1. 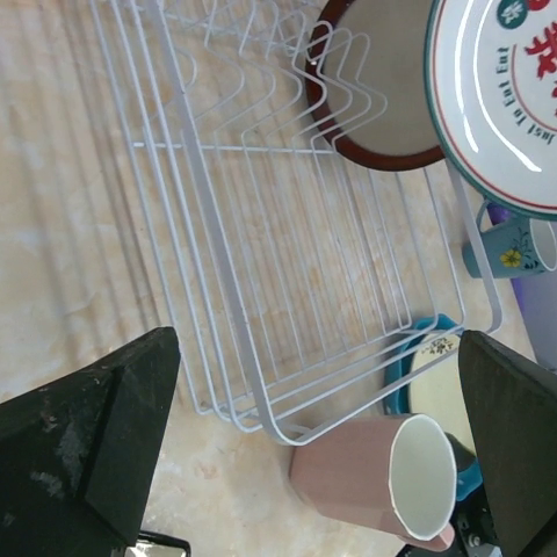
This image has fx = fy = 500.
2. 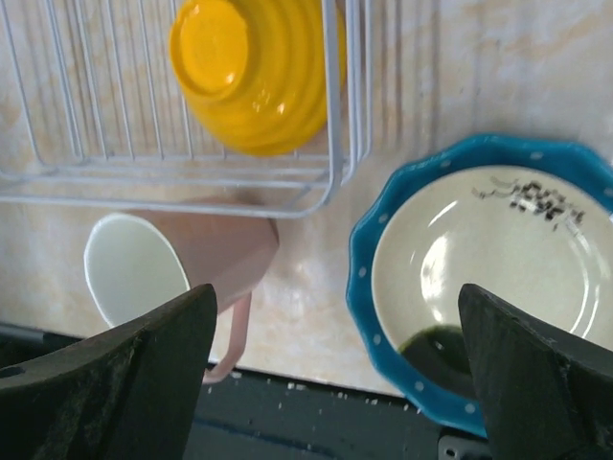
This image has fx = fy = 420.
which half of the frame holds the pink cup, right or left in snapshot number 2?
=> left
